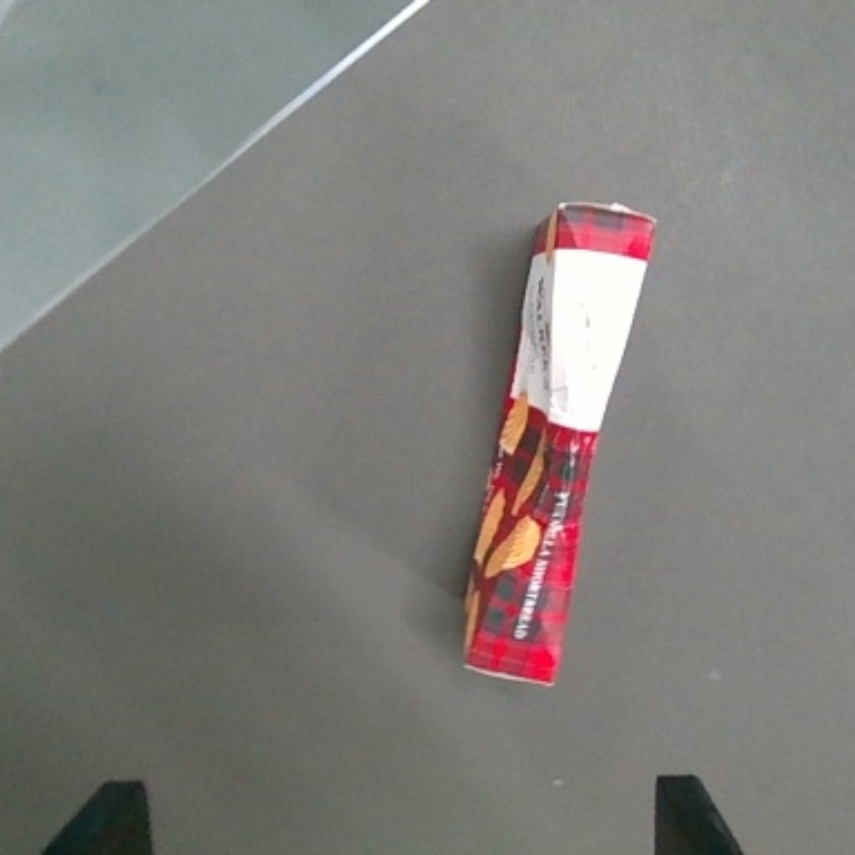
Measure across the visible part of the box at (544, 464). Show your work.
Real size ≈ 21.0 cm
Edges: (497, 675), (602, 205)
Size in the image = √((602 − 497)² + (675 − 205)²) = 482 px
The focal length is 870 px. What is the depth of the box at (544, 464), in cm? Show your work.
Distance from the camera = focal length × real size ÷ size in the image = 870 × 21.0 ÷ 482 = 37.9 cm
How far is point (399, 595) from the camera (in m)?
0.49
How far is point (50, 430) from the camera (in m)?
0.48
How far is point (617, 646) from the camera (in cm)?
49.8
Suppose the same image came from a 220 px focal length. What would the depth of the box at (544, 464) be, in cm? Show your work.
Distance from the camera = focal length × real size ÷ size in the image = 220 × 21.0 ÷ 482 = 9.6 cm
